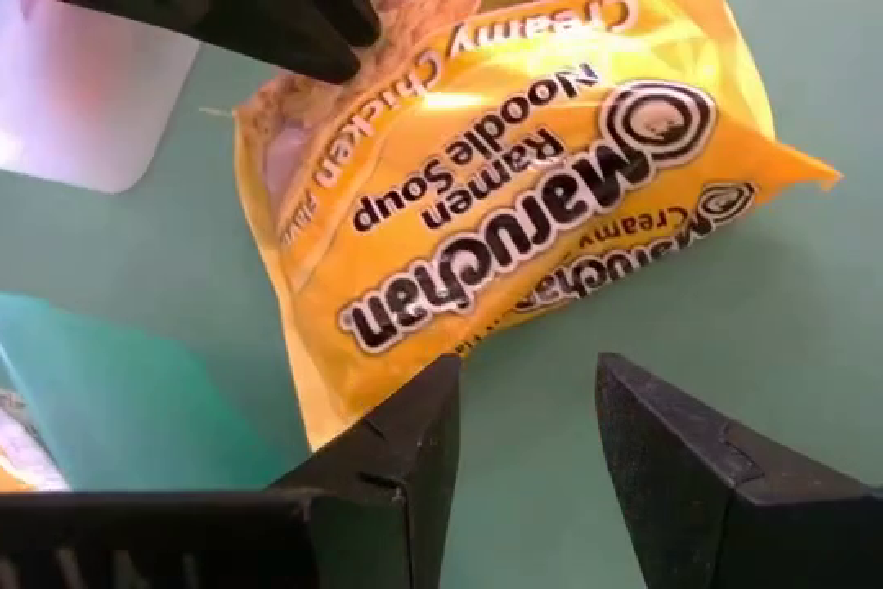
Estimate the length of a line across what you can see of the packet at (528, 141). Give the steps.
Physical span ≈ 13.3 cm
Edge pixels: (270, 274), (737, 35)
Apparent span = √((737 − 270)² + (274 − 35)²) = 525 px
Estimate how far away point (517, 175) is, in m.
0.12
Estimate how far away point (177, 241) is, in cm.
22.0
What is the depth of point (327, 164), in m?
0.14
